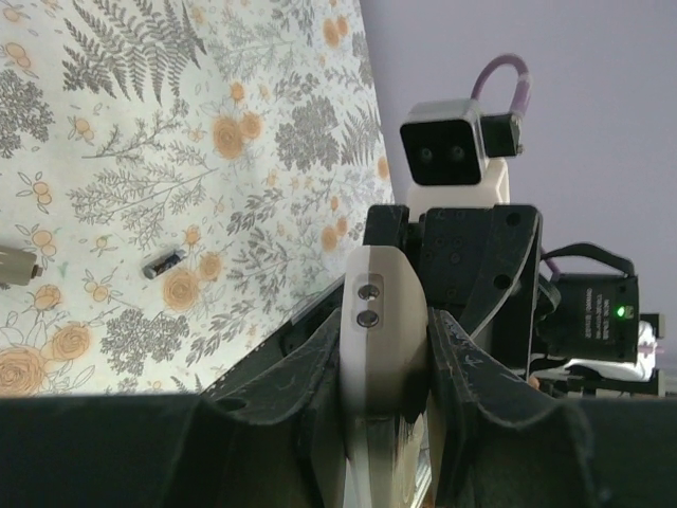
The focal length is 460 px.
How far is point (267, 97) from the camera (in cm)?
54.9
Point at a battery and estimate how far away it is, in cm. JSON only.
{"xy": [164, 264], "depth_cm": 41.8}
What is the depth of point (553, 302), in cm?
27.9
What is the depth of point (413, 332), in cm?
10.7
